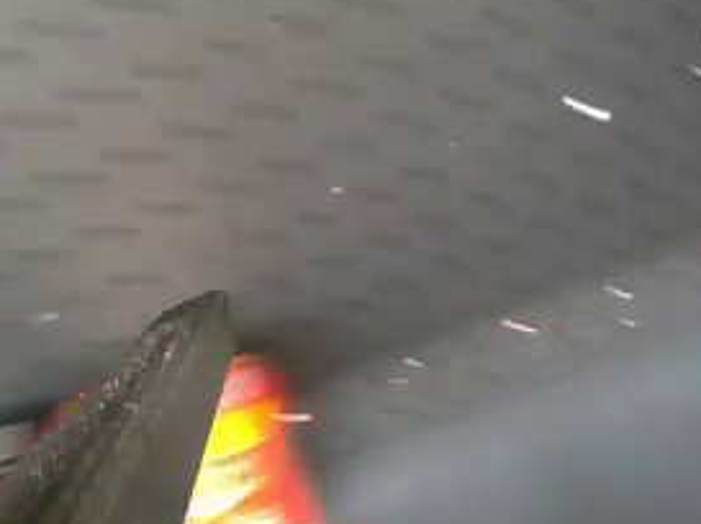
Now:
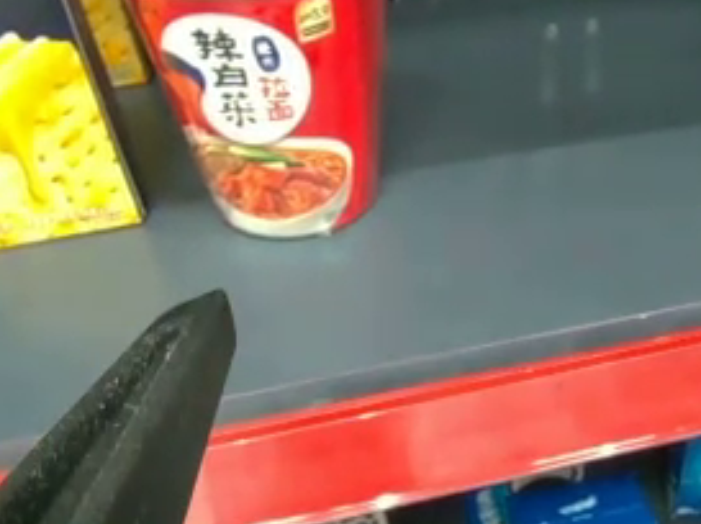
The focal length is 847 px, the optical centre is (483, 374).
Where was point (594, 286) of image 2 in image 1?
out of view
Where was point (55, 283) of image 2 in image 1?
out of view
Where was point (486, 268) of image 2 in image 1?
out of view
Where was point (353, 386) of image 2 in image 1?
out of view
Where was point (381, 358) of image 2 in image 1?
out of view
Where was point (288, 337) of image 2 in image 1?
out of view
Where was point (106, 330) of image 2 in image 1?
out of view
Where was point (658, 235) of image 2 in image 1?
out of view
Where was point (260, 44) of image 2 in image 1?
out of view
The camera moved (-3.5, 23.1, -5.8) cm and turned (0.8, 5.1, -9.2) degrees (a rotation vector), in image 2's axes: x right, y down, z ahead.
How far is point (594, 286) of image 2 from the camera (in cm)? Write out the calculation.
Match in image 1: out of view, so can't triangulate
Depth by eye: about 30.1 cm
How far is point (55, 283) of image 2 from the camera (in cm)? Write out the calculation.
Match in image 1: out of view, so can't triangulate
Depth by eye: about 32.3 cm
